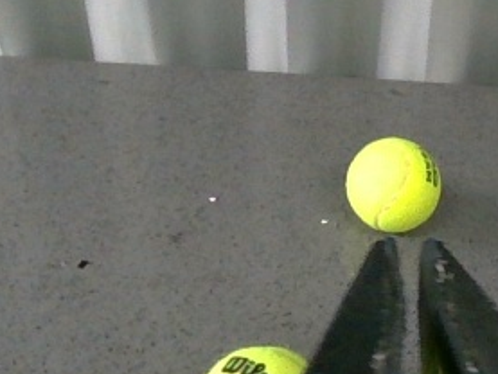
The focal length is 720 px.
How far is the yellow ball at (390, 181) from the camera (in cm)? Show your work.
True size ≈ 6.5 cm
Edge pixels: (360, 151), (427, 217)
Size in the image = √((427 − 360)² + (217 − 151)²) = 94 px
Depth = focal length × true size / size in the image = 720 × 6.5 / 94 = 49.8 cm
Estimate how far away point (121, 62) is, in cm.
73.9
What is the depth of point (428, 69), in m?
0.712
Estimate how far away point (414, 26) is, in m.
0.690
